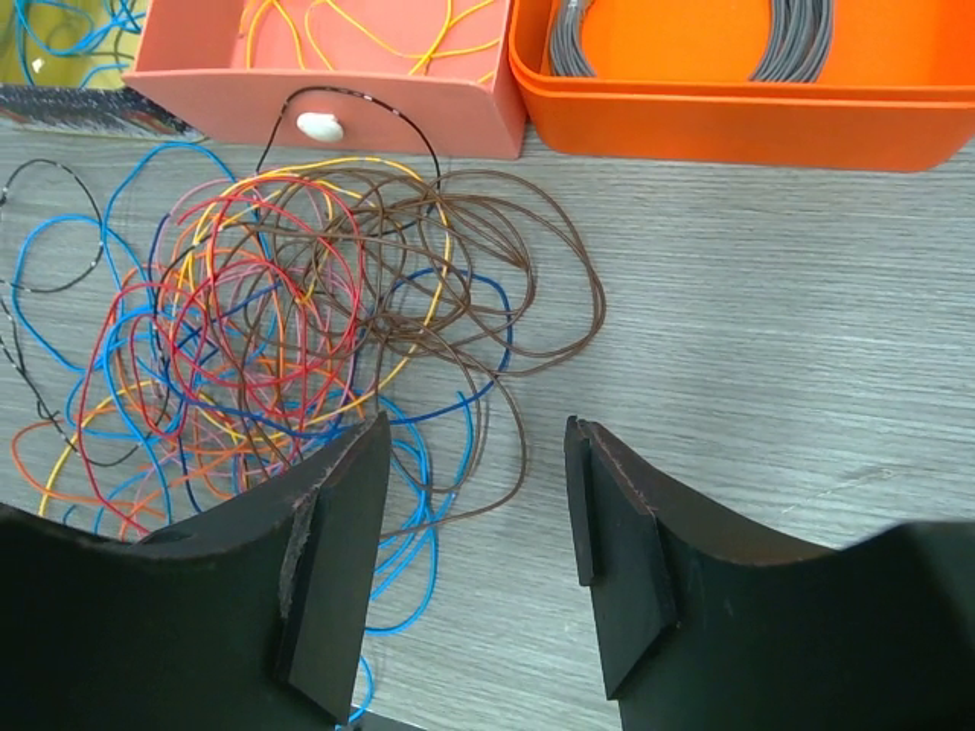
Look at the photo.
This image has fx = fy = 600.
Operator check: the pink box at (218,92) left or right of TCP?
Left.
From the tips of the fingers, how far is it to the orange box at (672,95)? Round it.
Around 16 cm.
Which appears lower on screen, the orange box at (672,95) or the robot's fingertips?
The robot's fingertips.
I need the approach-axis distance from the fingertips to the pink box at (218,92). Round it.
Around 19 cm.
